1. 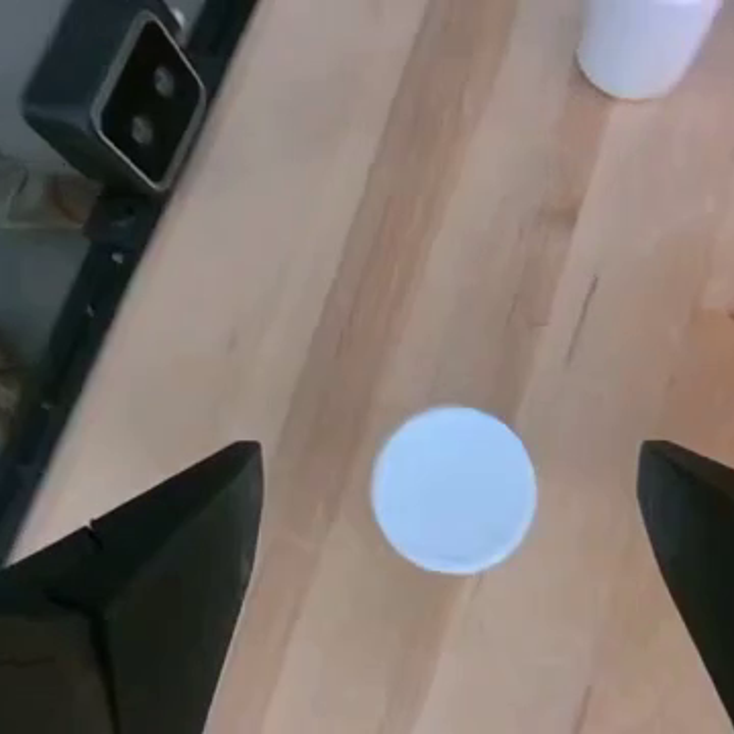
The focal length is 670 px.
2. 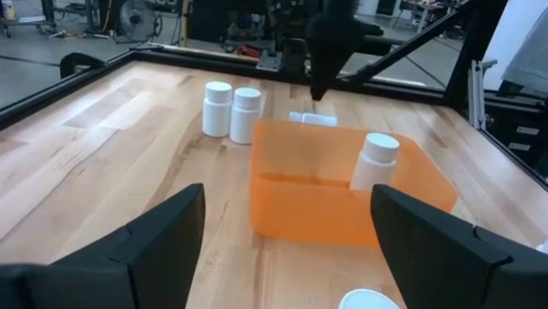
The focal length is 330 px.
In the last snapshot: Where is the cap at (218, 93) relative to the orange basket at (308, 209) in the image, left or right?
left
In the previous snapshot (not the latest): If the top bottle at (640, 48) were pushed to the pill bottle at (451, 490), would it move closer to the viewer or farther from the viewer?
closer
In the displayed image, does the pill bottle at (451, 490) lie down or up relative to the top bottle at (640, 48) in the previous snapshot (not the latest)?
down
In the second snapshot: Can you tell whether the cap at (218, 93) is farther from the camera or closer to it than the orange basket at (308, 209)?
farther
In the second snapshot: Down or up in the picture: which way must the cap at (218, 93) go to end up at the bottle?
down
